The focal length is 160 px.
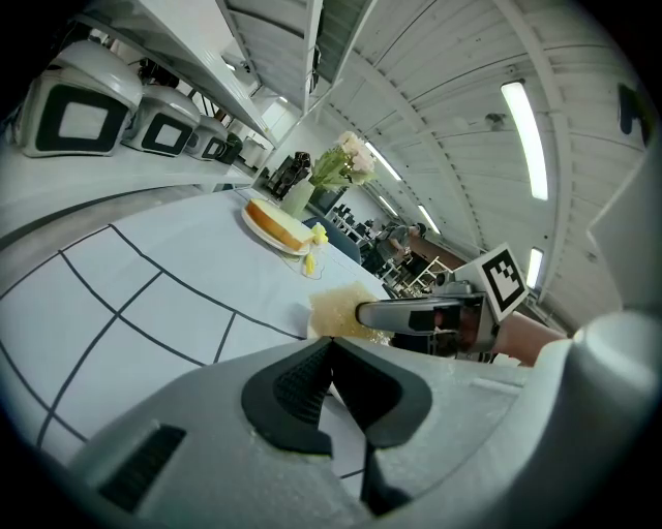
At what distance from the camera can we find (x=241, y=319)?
4.58 inches

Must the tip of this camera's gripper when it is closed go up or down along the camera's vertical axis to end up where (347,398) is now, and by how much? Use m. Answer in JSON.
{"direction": "down", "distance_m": 0.041}

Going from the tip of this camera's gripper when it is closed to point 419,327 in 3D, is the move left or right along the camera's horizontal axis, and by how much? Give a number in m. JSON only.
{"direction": "right", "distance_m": 0.076}

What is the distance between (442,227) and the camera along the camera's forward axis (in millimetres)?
4115

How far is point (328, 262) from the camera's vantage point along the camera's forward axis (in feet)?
1.312

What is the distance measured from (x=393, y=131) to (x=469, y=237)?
318.8cm

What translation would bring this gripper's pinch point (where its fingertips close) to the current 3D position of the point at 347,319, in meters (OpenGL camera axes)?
(0.010, -0.012, -0.054)

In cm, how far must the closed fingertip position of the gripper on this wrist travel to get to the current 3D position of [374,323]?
5.6

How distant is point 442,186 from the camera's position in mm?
2760

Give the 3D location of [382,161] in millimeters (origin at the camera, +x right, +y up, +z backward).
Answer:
(1161, 2253, -3104)

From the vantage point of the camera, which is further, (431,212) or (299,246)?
(431,212)

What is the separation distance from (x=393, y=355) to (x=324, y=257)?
0.343m

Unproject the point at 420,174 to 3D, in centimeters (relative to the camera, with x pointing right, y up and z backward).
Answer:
(205.2, 199.4, -302.8)

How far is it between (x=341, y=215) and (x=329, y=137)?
7.754 ft

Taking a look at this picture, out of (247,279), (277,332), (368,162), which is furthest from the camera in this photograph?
(368,162)

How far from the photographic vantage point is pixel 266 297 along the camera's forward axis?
0.158 metres

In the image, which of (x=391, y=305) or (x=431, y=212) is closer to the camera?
(x=391, y=305)

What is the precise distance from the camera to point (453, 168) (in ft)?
6.984

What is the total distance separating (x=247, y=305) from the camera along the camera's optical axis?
13.2cm

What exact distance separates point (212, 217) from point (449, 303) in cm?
30.8

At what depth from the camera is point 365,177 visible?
354 mm

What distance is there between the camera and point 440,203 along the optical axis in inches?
130.74

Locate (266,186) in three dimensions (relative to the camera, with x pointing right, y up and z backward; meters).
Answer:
(-1.887, 2.177, -4.127)

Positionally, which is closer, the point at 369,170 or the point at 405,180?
the point at 369,170

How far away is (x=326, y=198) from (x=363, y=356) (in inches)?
197.11

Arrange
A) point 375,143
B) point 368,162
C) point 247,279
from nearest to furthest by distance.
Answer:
point 247,279 → point 368,162 → point 375,143

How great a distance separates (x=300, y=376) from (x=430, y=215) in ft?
16.752
